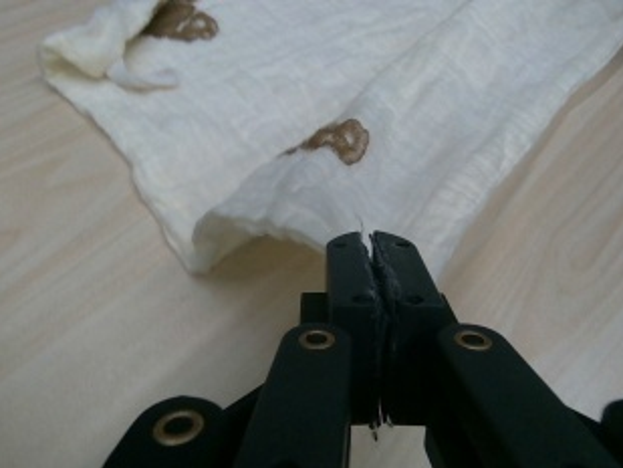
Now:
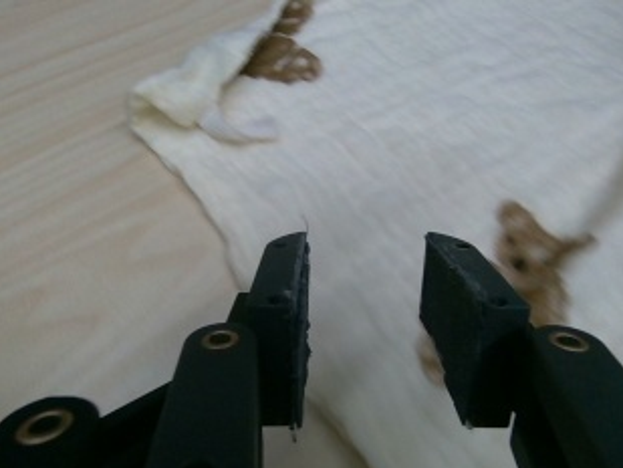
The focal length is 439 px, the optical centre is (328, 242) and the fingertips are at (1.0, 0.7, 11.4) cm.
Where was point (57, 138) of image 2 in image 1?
out of view
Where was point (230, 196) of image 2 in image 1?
[135, 131]
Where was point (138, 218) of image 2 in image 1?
[54, 154]
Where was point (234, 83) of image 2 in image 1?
[139, 41]
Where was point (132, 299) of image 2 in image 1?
[49, 215]
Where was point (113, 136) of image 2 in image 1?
[29, 88]
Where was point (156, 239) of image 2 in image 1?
[70, 169]
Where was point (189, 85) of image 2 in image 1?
[96, 40]
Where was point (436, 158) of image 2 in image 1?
[313, 96]
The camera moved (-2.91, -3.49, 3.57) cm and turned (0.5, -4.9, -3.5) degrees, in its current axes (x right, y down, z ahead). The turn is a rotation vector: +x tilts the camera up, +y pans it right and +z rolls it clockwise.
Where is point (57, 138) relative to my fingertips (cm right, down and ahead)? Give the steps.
In image 1: out of view, so can't triangulate
Depth by eye ≈ 18.1 cm
Right of the camera = (x - centre x) · depth / focal length = (57 - 328) · 18.1 / 439 = -11.2 cm
Down from the camera = (y - centre y) · depth / focal length = (138 - 242) · 18.1 / 439 = -4.3 cm
From the fingertips = (right, down, depth) - fingertips = (-11.2, -4.3, 18.1) - (1.0, 0.7, 11.4) = (-12.2, -5.0, 6.7) cm
Between the fingers? no
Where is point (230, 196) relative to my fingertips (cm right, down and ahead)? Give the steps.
In image 1: (135, 131)
Lens distortion: small
Corrected for the turn = (135, 131) rotated by (-0.5, 4.9, 3.5) degrees = (185, 129)
Shift in y = 129 - 196 = -67 px
Pixels from centre = 129 - 242 = -113 px
Depth = (focal length · move down - pixels from centre · move ahead) / shift = (439 · (-3.49) - (-113) · 3.57) / (-67) = (-1532.11 - (-403.41)) / (-67) = -1128.7 / (-67) = 16.8 cm
Right of the camera = (x - centre x) · depth / focal length = (230 - 328) · 16.8 / 439 = -3.8 cm
Down from the camera = (y - centre y) · depth / focal length = (196 - 242) · 16.8 / 439 = -1.8 cm
From the fingertips = (right, down, depth) - fingertips = (-3.8, -1.8, 16.8) - (1.0, 0.7, 11.4) = (-4.8, -2.5, 5.4) cm
Between the fingers? no
